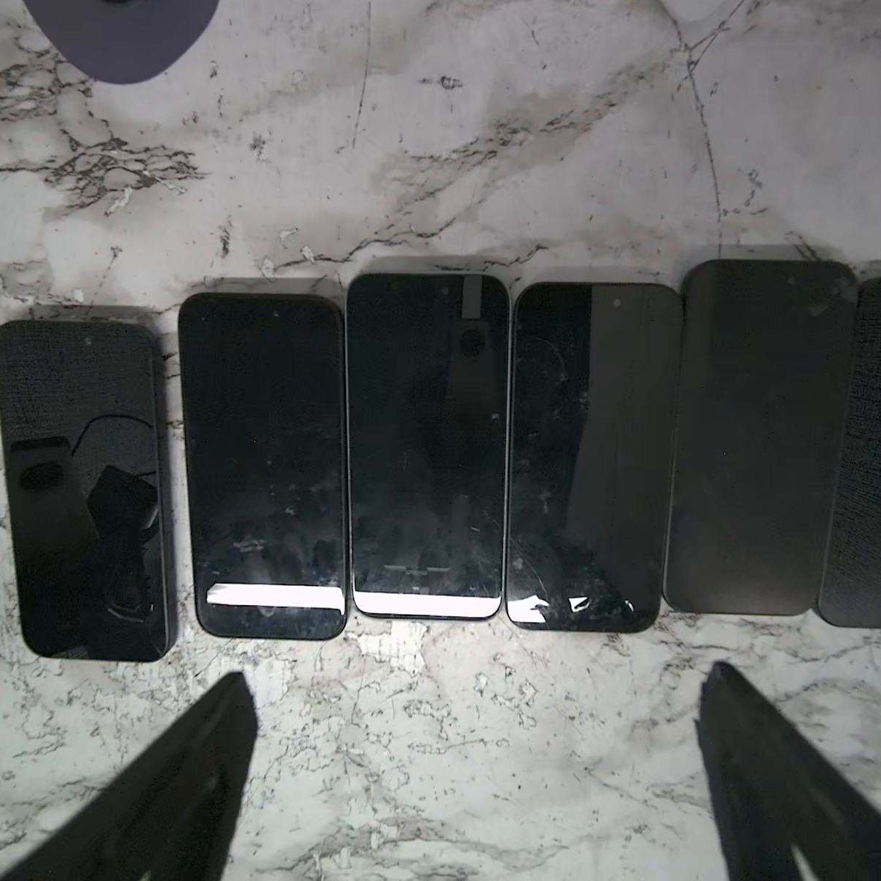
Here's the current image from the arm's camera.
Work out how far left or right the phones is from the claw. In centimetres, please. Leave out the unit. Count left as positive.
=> +1.2
